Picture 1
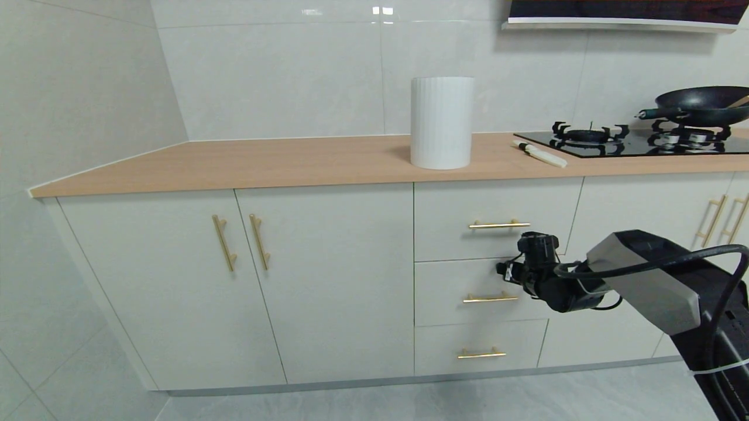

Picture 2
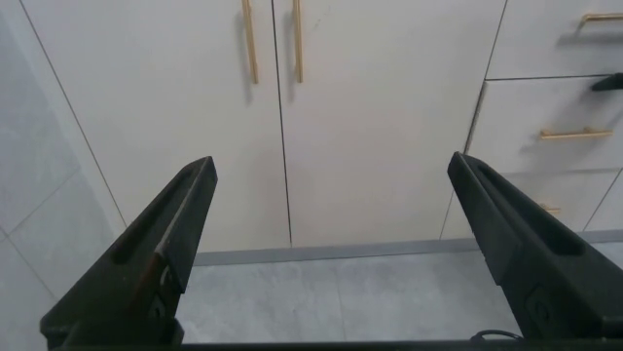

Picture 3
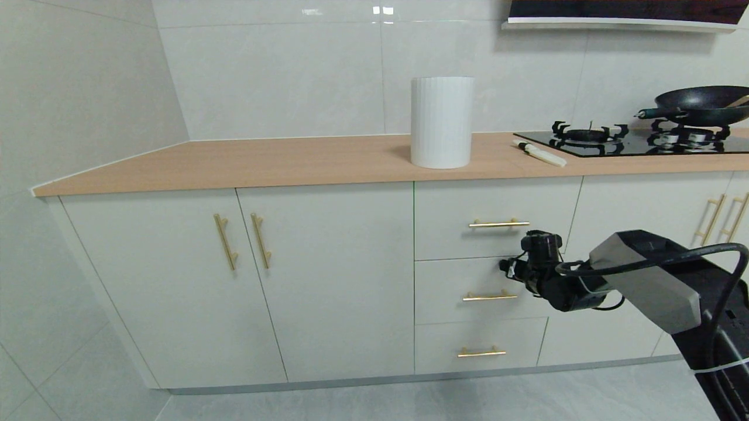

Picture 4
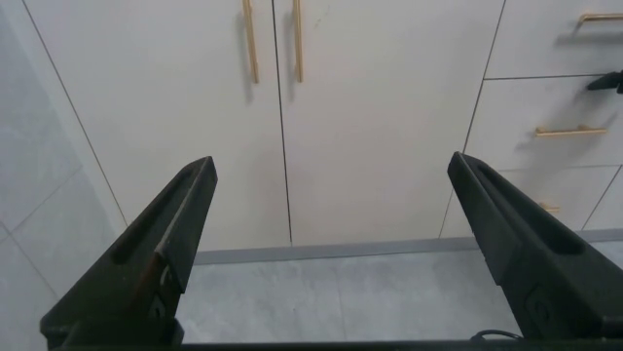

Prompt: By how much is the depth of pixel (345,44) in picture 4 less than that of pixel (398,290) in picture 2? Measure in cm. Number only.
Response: 34.6

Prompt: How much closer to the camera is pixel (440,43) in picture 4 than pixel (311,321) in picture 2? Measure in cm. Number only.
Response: 27.3

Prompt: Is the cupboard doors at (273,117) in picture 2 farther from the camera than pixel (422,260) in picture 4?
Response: Nope.

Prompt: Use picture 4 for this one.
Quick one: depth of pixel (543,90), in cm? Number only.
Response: 66.1

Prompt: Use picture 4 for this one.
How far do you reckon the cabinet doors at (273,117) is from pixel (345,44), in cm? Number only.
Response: 19.6

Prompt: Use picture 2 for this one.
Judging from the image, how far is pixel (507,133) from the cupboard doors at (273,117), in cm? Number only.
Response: 52.8

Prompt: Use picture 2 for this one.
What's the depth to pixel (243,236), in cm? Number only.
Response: 83.8

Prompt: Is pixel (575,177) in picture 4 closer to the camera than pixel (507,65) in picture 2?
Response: Nope.

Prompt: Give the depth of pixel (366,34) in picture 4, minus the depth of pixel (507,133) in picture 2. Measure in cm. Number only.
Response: -14.8

